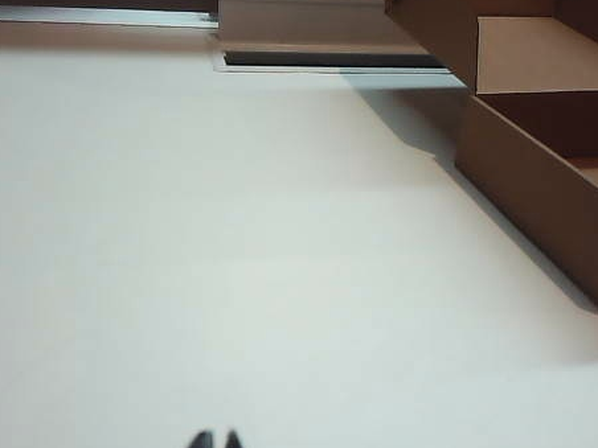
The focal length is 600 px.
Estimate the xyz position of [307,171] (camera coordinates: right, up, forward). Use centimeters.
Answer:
(0.7, 4.2, 47.5)

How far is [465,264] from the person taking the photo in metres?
0.390

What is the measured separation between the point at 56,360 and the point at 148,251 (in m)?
0.096

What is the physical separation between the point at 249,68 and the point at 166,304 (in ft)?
1.279

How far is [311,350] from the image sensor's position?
0.313m

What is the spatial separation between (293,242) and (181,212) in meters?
0.081

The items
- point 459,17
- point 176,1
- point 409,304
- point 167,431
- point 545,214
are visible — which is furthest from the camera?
point 176,1

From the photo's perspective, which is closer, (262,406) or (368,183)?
(262,406)

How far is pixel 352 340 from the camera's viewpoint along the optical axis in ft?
1.059

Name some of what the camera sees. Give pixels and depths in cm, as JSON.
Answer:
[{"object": "paper box", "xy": [565, 135], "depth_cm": 51.3}, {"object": "white block", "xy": [307, 27], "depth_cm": 74.2}]

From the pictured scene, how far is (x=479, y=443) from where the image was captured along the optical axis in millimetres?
276

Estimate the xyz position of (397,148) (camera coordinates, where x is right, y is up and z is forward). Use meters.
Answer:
(0.085, 0.065, 0.522)

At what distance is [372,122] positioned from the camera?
1.849ft

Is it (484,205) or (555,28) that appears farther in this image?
(555,28)

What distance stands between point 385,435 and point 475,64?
31.7cm

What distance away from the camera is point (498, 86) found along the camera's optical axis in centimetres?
49.1

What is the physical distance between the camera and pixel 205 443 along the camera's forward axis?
0.261 metres

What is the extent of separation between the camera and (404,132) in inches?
21.65
